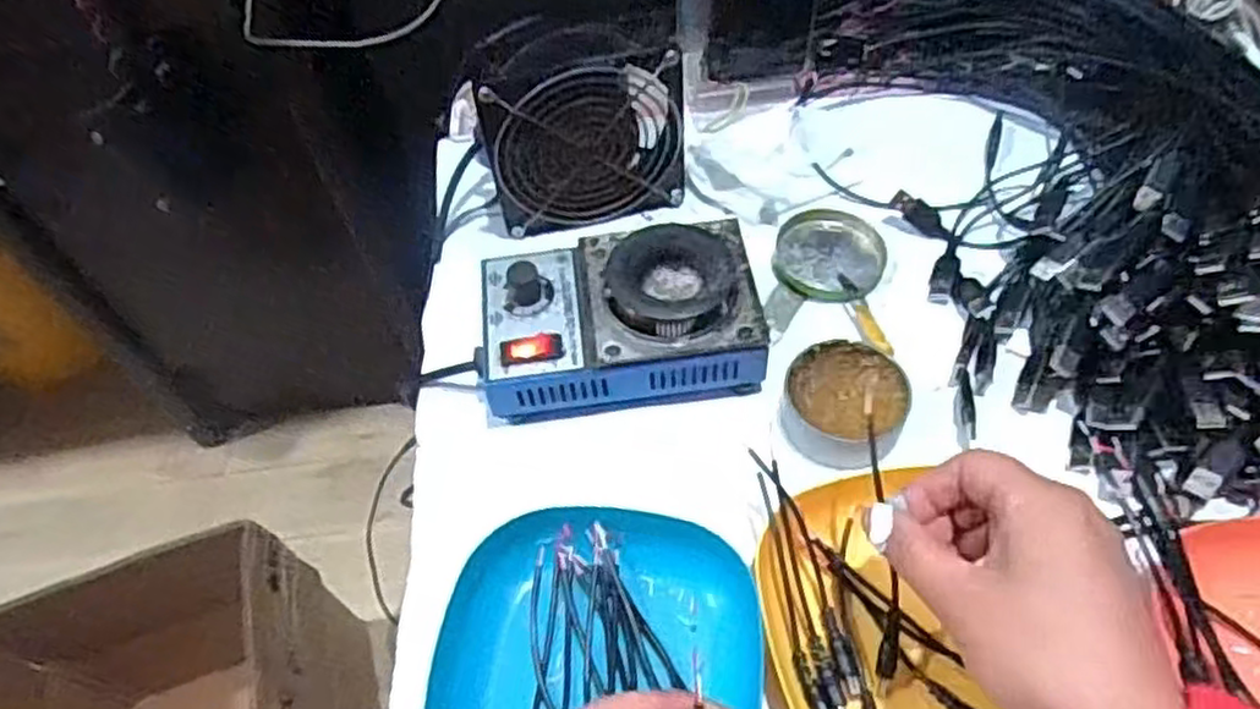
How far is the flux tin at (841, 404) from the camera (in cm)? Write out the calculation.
Endpoints: (779, 404), (912, 404)
Actual size ≈ 7.0 cm
Size in the image = 912 − 779 = 133 px
Focal length ≈ 860 px
Depth = focal length × actual size ÷ size in the image = 860 × 7.0 ÷ 133 = 45.3 cm
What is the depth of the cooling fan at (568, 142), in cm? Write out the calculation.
Endpoints: (487, 161), (683, 118)
Actual size ≈ 12.3 cm
Size in the image = √((683 − 487)² + (161 − 118)²) = 201 px
Depth = focal length × actual size ÷ size in the image = 860 × 12.3 ÷ 201 = 52.6 cm
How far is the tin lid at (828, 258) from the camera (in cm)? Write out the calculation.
Endpoints: (771, 256), (887, 255)
Actual size ≈ 7.1 cm
Size in the image = √((887 − 771)² + (256 − 255)²) = 116 px
Depth = focal length × actual size ÷ size in the image = 860 × 7.1 ÷ 116 = 52.6 cm
